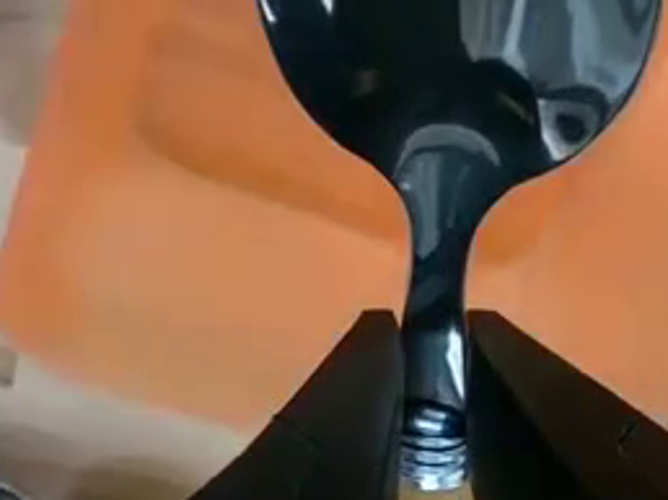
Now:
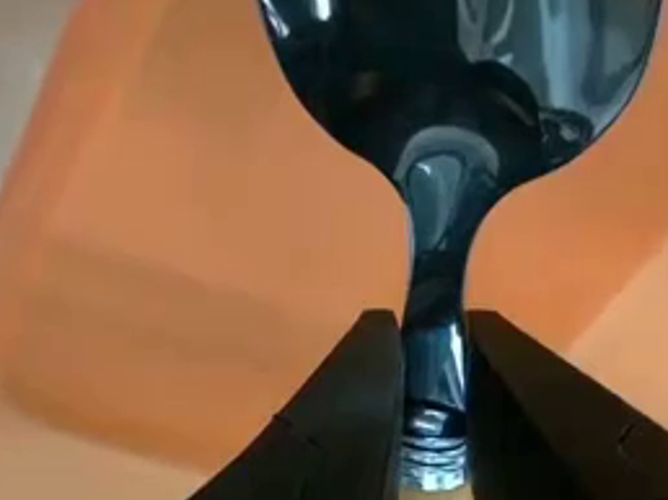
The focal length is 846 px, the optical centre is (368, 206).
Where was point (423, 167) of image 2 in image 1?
moved
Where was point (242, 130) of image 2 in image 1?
out of view
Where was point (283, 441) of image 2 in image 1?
on the gripper
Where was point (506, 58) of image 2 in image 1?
moved
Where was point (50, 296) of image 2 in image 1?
[175, 30]
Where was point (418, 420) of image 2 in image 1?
moved
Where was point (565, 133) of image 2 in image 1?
moved
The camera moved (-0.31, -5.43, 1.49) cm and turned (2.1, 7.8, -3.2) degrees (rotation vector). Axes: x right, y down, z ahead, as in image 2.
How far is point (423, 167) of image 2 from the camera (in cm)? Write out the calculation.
Same point in image 1: it moved, so can't triangulate
Depth by eye: about 9.8 cm
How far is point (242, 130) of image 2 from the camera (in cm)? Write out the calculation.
Same point in image 1: out of view, so can't triangulate
Depth by eye: about 15.2 cm
